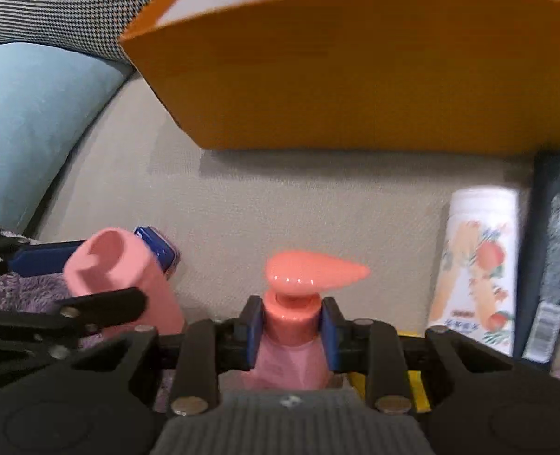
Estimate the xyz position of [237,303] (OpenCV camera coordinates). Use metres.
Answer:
(-0.028, 0.049, 0.223)

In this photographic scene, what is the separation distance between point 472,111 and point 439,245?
79 mm

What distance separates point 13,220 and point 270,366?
14.08 inches

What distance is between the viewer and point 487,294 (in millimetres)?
155

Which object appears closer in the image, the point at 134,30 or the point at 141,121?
the point at 134,30

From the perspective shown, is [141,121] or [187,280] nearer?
[187,280]

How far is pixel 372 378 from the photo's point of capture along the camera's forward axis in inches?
2.66

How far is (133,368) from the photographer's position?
6.7cm

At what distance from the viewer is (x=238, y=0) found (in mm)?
282

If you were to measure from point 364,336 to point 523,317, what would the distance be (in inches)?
4.52

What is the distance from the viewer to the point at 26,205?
0.327m

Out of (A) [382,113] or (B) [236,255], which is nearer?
(A) [382,113]

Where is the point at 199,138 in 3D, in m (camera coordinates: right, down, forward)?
(-0.061, -0.067, 0.256)

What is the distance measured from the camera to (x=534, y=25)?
101mm

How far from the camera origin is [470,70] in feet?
0.461

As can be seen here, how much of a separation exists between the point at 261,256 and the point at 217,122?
96 mm

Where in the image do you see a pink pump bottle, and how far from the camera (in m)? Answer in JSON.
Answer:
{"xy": [289, 356], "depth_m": 0.126}

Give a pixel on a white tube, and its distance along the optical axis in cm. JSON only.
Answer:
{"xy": [478, 268], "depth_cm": 16.0}

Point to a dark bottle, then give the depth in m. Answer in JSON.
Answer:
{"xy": [556, 254], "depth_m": 0.144}

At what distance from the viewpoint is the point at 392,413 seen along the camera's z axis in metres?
0.055
